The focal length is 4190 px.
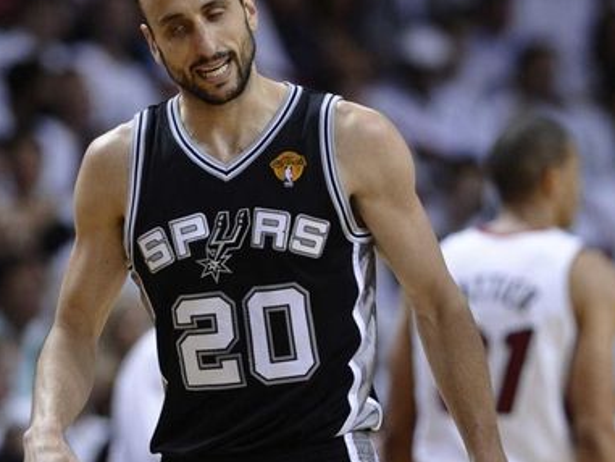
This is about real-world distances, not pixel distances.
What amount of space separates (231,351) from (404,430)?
212 inches

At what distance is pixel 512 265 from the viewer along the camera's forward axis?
16.1m

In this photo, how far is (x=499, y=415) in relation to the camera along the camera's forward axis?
52.8ft

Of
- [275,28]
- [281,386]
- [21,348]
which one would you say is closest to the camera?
[281,386]

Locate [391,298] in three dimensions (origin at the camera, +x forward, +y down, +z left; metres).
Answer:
(27.64, 0.44, -0.55)

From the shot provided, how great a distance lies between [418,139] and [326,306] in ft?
64.3

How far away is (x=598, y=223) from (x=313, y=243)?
19.6 meters

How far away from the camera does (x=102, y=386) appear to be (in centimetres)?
2269

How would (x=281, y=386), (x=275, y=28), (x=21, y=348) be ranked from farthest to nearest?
(x=275, y=28) > (x=21, y=348) > (x=281, y=386)

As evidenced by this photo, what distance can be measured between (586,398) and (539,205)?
925mm

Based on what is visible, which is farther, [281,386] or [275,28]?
[275,28]

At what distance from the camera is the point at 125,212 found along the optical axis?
12002mm

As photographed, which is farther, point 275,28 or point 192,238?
point 275,28

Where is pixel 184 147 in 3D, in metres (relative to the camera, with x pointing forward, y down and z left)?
(11.97, -0.24, 0.35)

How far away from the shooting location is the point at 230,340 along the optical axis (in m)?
11.6

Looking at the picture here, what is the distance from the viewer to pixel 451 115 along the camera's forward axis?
106ft

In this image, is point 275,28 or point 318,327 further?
point 275,28

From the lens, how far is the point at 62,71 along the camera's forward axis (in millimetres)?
27150

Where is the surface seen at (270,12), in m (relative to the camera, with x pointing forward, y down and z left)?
(31.53, -1.65, 0.28)

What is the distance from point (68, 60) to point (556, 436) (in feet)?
40.5

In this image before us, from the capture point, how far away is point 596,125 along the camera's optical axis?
3256 cm

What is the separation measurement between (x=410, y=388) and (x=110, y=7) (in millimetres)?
12169

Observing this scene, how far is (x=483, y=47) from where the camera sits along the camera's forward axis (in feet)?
110
